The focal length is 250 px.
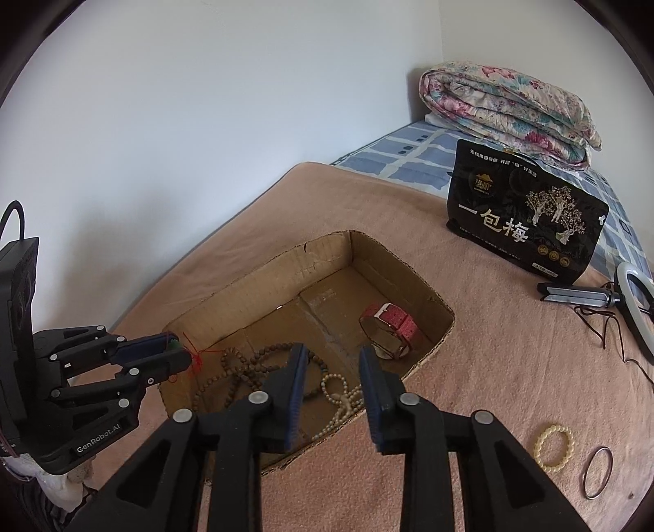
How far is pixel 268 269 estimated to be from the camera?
0.270m

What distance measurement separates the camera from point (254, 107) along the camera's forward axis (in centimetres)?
37.3

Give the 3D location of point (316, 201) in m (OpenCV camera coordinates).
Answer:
(-0.024, -0.151, 0.446)

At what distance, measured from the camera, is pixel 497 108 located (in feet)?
1.911

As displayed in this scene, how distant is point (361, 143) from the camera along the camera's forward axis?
0.676 meters

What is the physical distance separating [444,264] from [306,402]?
0.814 ft

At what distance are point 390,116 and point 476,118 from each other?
1.085 ft

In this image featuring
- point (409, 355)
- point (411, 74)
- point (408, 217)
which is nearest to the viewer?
point (409, 355)

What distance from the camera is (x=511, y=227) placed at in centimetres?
27.0

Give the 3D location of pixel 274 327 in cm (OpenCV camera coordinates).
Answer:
(-6.2, 5.1, 28.2)

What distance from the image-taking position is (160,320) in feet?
1.016

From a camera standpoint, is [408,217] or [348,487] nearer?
[348,487]

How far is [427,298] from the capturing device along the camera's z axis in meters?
0.229

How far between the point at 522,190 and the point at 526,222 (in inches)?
1.71

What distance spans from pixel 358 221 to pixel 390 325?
0.768ft

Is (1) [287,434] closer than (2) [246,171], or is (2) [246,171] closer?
(1) [287,434]

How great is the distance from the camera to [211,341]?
0.879ft
